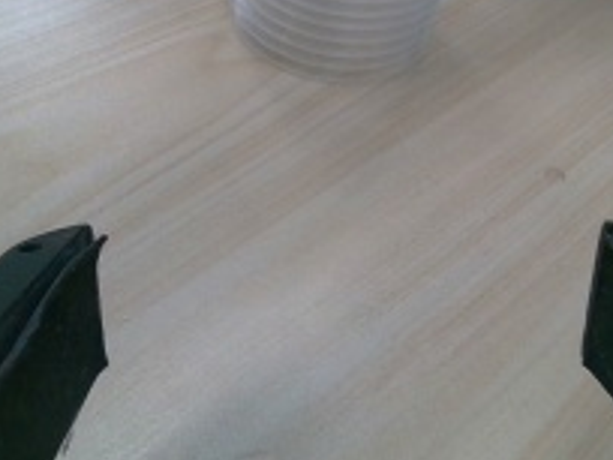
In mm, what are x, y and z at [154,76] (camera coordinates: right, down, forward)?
(-48, -48, 202)

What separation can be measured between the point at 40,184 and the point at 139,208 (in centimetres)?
2.8

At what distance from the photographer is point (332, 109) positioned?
0.206 metres

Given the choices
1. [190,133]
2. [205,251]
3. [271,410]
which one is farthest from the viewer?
[190,133]

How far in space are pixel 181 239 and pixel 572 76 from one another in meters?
0.154

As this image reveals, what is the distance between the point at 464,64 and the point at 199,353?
5.56 inches

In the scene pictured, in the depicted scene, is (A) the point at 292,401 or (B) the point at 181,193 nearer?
(A) the point at 292,401

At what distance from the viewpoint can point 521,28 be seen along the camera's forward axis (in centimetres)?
24.8

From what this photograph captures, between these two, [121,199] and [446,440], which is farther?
[121,199]

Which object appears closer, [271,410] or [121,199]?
[271,410]

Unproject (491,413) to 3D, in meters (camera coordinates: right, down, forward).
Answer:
(0.043, 0.043, 0.155)

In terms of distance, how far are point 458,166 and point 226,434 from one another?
0.350 ft

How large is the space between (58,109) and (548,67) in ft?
0.549

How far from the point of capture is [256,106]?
0.660 ft

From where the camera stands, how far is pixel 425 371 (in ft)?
0.518

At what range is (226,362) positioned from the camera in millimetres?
151

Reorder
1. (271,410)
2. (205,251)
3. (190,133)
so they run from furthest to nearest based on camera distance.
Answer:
(190,133) > (205,251) > (271,410)

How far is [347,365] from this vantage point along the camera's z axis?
15.6 centimetres

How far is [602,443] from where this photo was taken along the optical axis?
0.507 feet

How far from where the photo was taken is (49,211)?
167 millimetres

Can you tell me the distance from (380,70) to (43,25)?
4.37 inches

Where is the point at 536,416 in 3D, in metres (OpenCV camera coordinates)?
(0.054, 0.044, 0.156)

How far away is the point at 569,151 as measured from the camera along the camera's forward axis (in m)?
0.211
